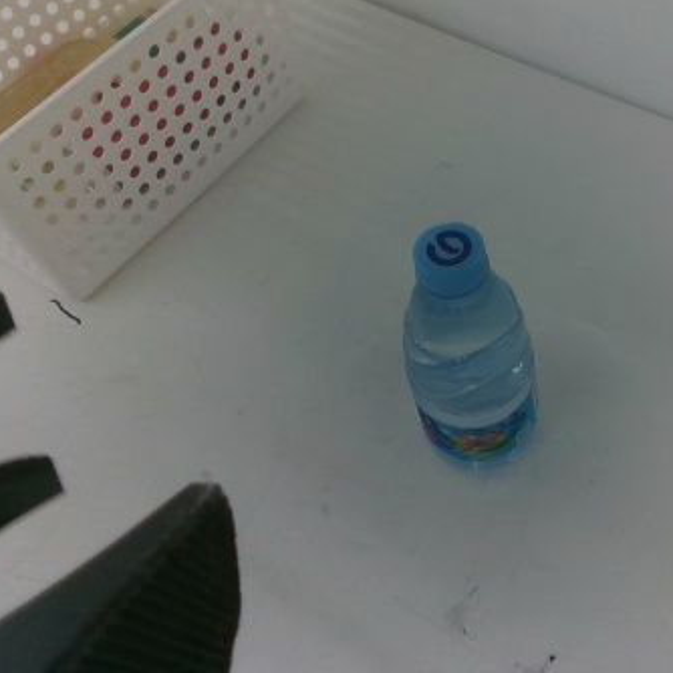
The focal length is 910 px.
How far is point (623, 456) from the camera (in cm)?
51.3
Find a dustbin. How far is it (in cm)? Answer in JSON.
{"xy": [81, 107], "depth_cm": 51.1}
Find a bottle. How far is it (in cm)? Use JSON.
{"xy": [470, 351], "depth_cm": 40.9}
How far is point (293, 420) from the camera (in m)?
0.54
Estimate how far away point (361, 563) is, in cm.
48.5
